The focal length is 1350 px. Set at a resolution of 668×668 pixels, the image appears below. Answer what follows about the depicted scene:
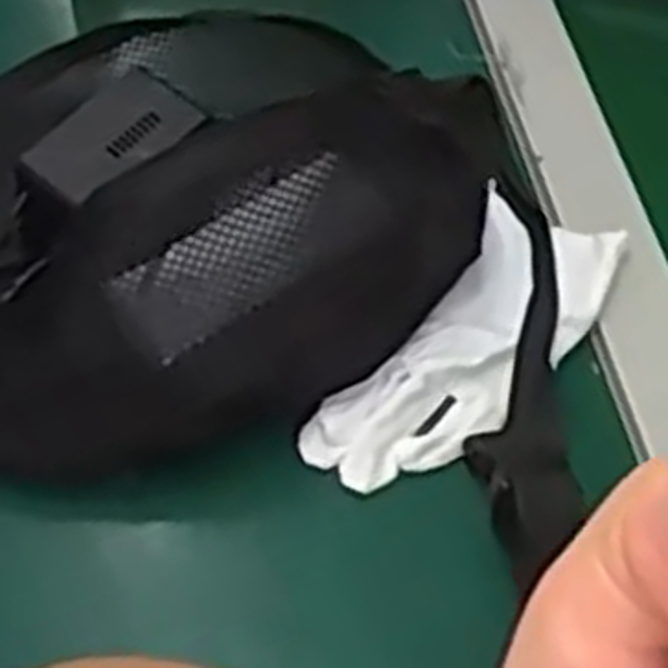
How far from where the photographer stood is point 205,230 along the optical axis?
53.6 centimetres

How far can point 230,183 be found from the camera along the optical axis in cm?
54.7

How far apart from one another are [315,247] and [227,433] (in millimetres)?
80

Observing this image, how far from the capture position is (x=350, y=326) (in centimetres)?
53.5

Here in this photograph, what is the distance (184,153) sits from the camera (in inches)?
20.69

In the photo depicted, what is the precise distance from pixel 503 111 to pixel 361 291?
169 mm

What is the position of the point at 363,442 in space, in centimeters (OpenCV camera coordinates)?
(1.1, 4.2, 53.8)

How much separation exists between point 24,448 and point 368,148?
0.612 ft

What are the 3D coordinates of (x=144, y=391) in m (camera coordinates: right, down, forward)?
(-0.072, 0.022, 0.511)

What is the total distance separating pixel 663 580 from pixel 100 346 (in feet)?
1.12

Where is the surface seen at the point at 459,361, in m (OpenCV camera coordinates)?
(0.050, 0.011, 0.556)

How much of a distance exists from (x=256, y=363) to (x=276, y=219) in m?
0.06

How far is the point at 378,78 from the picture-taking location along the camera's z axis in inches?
22.48

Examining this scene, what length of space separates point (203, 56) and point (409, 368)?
0.637ft

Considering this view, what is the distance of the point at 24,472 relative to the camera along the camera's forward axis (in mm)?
526

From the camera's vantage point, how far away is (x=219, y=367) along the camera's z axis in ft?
1.67

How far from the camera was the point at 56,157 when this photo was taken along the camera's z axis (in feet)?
1.76

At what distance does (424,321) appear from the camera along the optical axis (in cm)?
55.6
